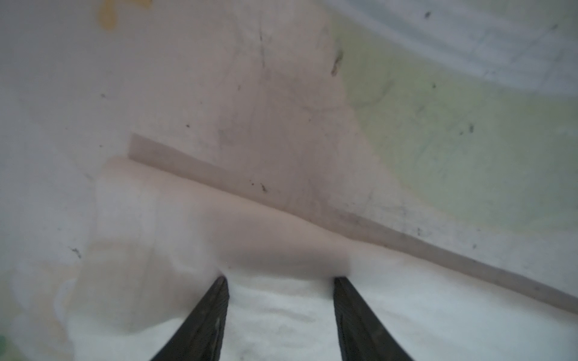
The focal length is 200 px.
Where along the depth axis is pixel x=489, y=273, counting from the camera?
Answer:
Roughly 3.9 inches
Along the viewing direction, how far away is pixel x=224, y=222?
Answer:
Roughly 3.3 inches
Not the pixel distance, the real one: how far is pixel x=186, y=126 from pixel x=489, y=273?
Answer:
Roughly 6.0 inches
